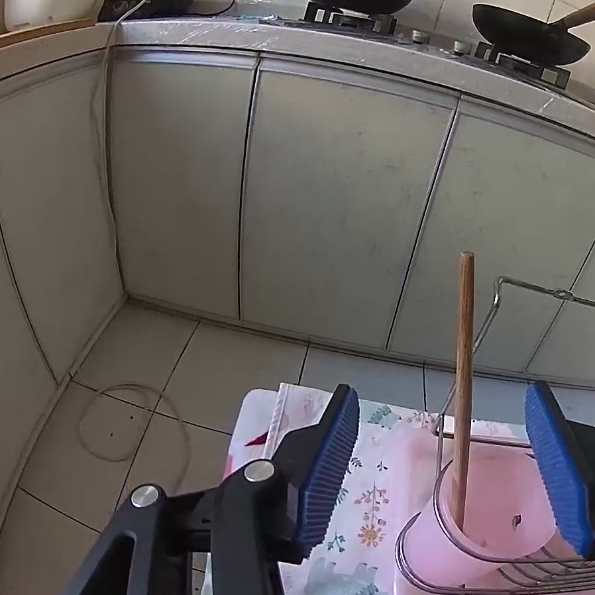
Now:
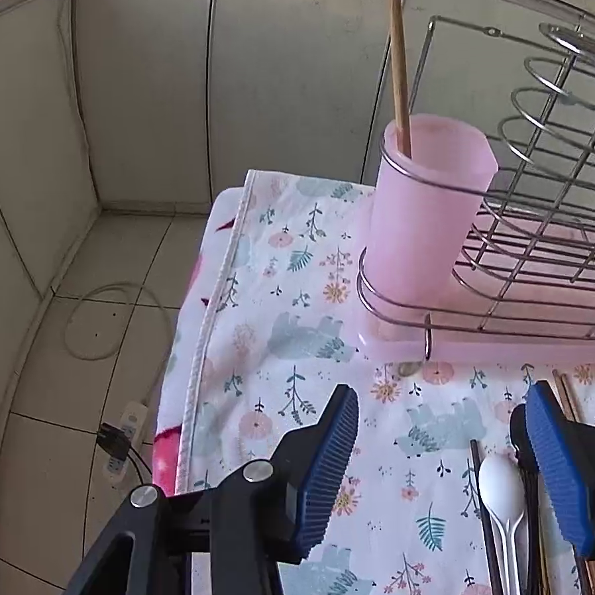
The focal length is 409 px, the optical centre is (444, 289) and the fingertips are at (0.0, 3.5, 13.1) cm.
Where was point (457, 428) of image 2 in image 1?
out of view
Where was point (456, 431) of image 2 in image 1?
out of view
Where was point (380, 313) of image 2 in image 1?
[417, 584]
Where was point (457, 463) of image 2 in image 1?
out of view
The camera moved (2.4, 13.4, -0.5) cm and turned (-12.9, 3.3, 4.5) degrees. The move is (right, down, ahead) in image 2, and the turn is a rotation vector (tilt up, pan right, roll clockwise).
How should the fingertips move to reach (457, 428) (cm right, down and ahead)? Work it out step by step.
In image 1: out of view, so can't triangulate
Depth by eye ≈ 27.7 cm
Right of the camera ≈ 0.9 cm
Down from the camera ≈ 9.8 cm
Offset = (right, down, depth) − fingertips = (0.9, 9.8, 27.7) − (0.0, 3.5, 13.1) = (0.9, 6.3, 14.6) cm
Between the fingers? no
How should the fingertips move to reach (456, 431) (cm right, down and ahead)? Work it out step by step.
In image 1: out of view, so can't triangulate
Depth by eye ≈ 27.6 cm
Right of the camera ≈ 0.9 cm
Down from the camera ≈ 10.0 cm
Offset = (right, down, depth) − fingertips = (0.9, 10.0, 27.6) − (0.0, 3.5, 13.1) = (0.9, 6.5, 14.5) cm
Between the fingers? no
